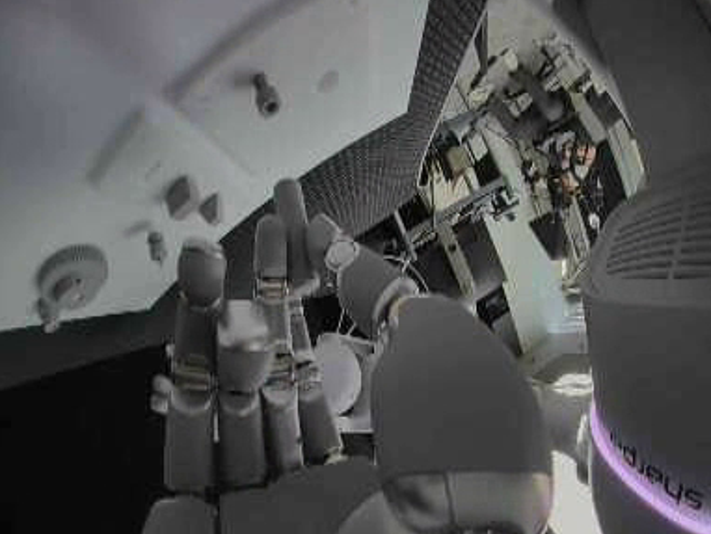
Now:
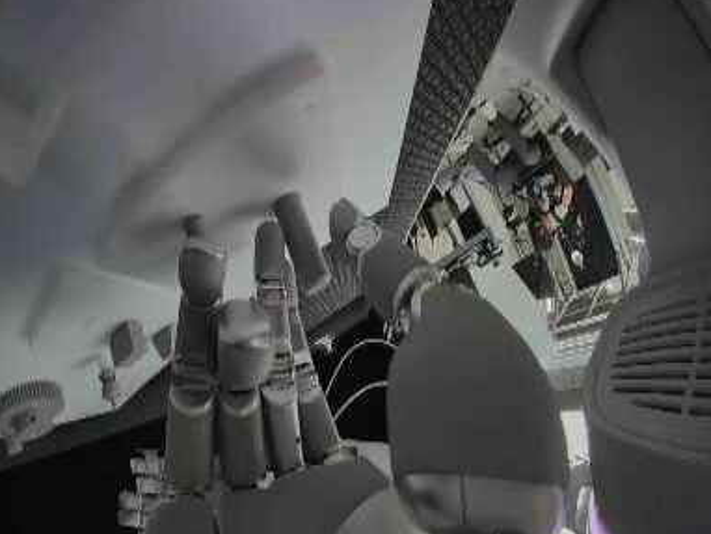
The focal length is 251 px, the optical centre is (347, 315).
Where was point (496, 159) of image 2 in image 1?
[516, 111]
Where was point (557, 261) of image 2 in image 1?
[574, 222]
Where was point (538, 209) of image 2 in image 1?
[558, 166]
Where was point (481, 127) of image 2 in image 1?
[501, 76]
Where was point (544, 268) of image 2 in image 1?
[561, 228]
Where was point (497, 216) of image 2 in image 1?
[515, 168]
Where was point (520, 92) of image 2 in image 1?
[543, 44]
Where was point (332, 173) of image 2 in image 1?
[363, 66]
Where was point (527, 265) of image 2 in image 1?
[544, 223]
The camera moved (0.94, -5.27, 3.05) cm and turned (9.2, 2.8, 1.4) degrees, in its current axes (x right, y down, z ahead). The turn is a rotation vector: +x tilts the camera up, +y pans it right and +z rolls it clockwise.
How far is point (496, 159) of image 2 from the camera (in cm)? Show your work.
In image 1: (516, 111)
Lens distortion: too large to triangulate
Depth by eye ≈ 221.9 cm
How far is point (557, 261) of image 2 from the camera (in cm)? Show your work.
In image 1: (574, 222)
Lens distortion: too large to triangulate
Depth by eye ≈ 245.1 cm
